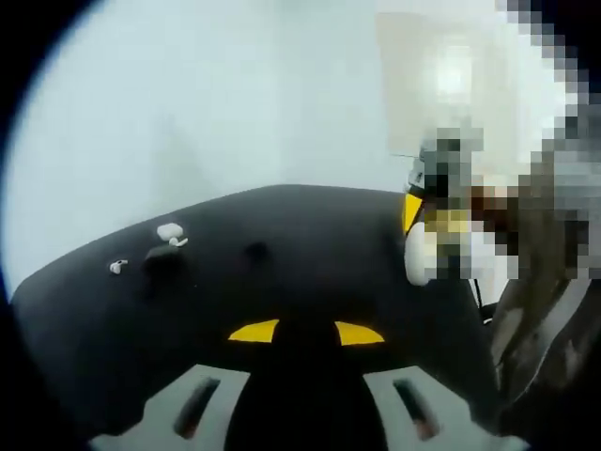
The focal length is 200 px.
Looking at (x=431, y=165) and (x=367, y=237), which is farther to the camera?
(x=367, y=237)

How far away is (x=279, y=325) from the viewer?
105mm

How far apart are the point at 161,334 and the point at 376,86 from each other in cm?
90.3

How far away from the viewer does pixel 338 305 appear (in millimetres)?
147

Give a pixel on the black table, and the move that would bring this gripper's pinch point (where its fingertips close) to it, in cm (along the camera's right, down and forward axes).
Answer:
(311, 282), offset (0.7, -0.2, 5.6)

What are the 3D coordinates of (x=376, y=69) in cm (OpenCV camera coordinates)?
(27.9, -64.7, 56.8)

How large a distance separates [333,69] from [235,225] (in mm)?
782

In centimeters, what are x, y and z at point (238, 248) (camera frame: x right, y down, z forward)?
(-9.1, 2.5, 25.2)

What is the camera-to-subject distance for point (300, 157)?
2.879ft

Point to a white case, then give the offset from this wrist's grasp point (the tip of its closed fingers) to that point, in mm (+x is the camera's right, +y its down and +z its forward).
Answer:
(170, 231), offset (-226, -47, 153)

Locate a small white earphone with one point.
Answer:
(118, 266)

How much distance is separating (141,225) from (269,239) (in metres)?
0.38

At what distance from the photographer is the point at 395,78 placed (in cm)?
55.2

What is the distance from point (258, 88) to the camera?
0.69 m

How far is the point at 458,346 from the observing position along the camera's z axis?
0.09 m

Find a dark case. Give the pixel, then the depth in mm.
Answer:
(165,258), 218 mm

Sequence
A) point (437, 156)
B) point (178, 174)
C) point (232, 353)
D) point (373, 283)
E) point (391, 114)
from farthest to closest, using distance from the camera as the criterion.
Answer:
point (391, 114)
point (178, 174)
point (437, 156)
point (373, 283)
point (232, 353)

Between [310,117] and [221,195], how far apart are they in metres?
0.51

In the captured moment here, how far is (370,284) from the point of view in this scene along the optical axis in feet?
0.57

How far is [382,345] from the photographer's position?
0.08m
